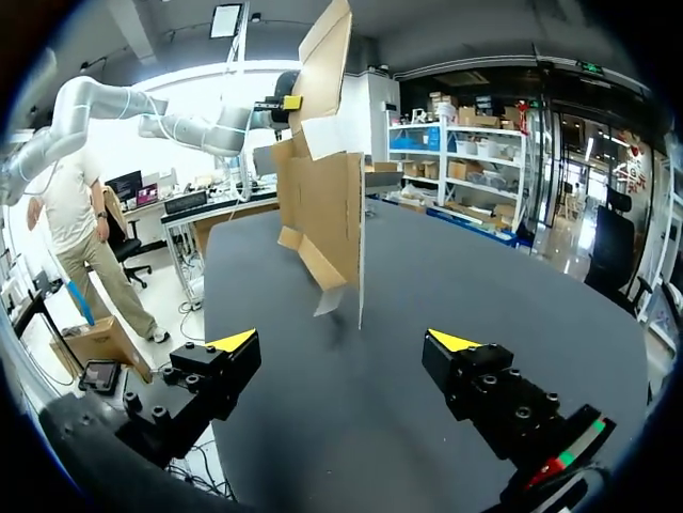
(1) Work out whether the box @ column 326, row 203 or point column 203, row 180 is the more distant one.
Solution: point column 203, row 180
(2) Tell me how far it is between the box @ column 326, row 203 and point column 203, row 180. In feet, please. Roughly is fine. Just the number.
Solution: 10
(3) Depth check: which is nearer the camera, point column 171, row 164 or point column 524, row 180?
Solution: point column 524, row 180
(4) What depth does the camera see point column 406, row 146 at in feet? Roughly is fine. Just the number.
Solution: 11
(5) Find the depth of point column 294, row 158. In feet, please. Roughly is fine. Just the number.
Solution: 1
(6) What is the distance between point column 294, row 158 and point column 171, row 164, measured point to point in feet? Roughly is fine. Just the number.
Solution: 11
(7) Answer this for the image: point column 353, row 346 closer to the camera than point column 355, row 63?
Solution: yes
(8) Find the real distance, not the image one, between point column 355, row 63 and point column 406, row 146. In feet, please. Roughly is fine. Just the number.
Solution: 6
